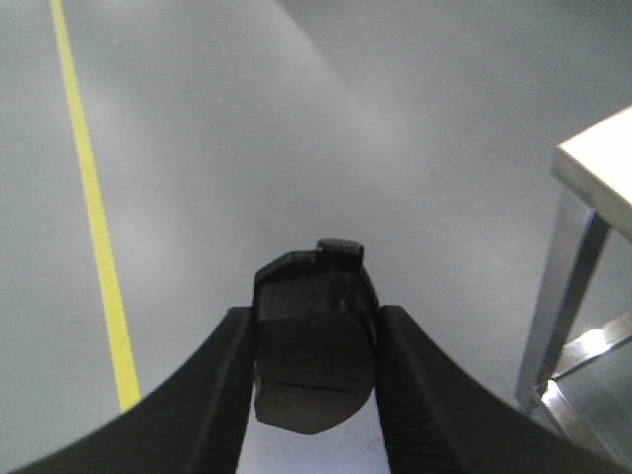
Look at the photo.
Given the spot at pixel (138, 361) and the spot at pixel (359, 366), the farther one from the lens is the spot at pixel (138, 361).
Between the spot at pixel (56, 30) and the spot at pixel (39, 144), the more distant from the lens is the spot at pixel (56, 30).
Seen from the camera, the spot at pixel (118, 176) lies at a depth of 5.6 feet.
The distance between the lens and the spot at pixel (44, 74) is 7.5 feet.
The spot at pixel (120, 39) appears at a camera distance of 7.5 feet.
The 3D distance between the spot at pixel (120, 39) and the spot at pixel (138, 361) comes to 5.4 feet.
